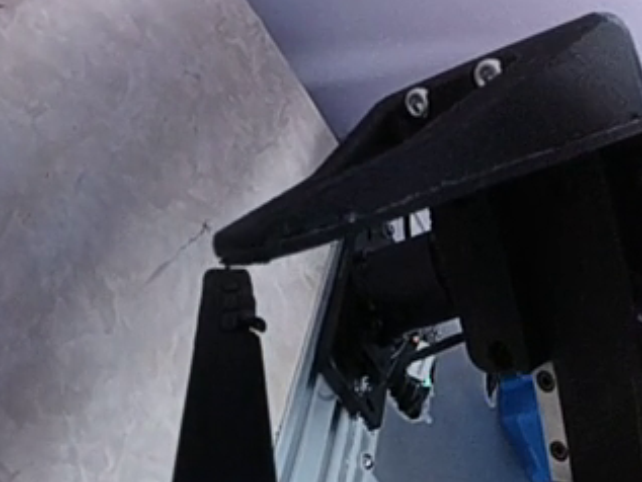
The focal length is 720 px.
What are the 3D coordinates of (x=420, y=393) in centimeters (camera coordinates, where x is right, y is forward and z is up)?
(7.7, 53.4, -11.4)

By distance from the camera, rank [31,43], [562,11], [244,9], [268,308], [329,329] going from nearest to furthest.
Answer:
[31,43] → [268,308] → [329,329] → [244,9] → [562,11]

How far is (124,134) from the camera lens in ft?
1.08

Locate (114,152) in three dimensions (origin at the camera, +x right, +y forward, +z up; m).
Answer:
(-0.093, 0.317, 0.042)

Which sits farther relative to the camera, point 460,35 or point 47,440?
point 460,35

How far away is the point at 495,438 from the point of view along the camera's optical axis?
70.4 centimetres

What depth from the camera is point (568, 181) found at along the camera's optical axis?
148 mm

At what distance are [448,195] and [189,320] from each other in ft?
0.75

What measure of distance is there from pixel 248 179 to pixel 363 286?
0.11 metres

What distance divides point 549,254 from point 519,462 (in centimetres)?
68.1

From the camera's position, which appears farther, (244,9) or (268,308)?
(244,9)

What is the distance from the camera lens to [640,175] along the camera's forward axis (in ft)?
0.46

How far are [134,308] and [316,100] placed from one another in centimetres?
41.4

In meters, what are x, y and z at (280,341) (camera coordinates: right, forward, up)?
(-0.022, 0.388, -0.055)

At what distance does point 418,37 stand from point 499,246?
50.3 cm

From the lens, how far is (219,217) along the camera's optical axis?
0.38 m

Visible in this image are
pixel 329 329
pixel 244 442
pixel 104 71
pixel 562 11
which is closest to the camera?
pixel 244 442

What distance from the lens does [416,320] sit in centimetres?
47.8

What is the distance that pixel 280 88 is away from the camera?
0.53 metres

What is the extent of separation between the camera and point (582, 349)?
0.504ft

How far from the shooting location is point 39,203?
0.862 ft

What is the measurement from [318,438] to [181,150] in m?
0.17

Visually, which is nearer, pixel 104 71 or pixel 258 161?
pixel 104 71
